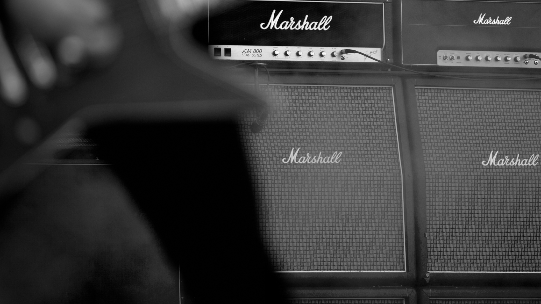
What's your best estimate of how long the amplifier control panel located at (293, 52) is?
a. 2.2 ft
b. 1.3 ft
a
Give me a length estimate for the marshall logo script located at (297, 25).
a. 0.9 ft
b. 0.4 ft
a
